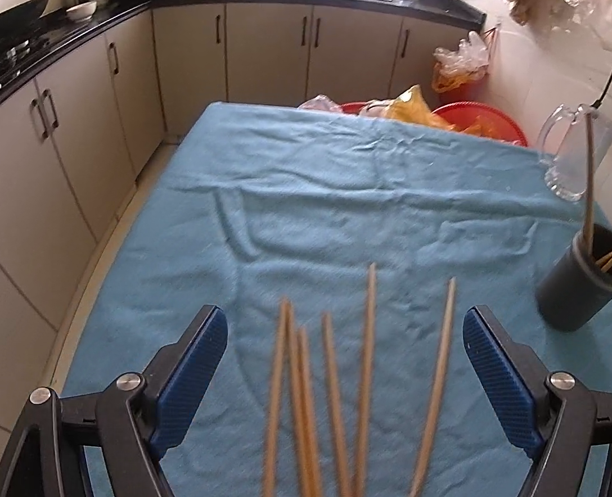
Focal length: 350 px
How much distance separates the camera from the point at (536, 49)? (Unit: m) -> 0.737 m, roughly.
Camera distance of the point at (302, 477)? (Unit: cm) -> It's about 21.3 cm away.
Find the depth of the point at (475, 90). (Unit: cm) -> Somewhere near 111.6 cm.
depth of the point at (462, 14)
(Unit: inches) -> The camera is 44.9 in from the point at (462, 14).
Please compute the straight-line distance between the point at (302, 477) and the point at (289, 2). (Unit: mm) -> 1456 mm or so.
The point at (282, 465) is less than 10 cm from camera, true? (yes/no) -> no
